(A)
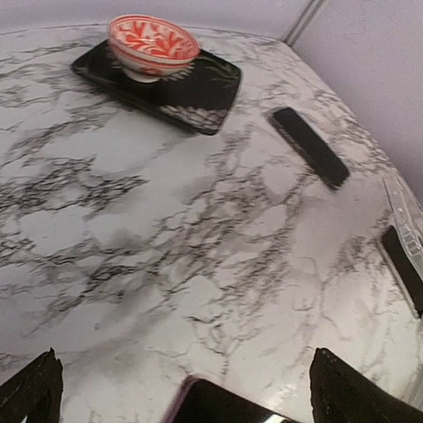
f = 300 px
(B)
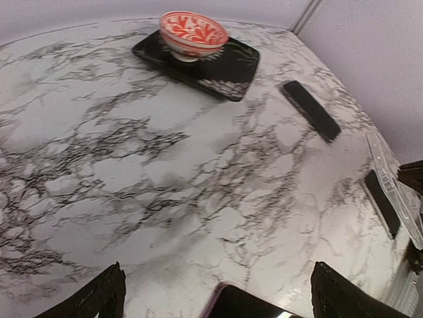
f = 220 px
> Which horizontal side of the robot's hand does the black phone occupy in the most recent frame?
Right.
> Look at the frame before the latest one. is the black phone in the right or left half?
Right.
